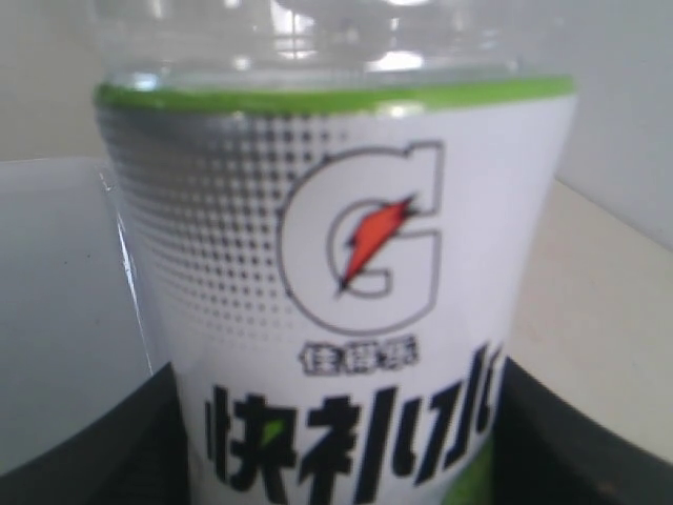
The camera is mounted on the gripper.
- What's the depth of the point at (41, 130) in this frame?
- 34.5 cm from the camera.
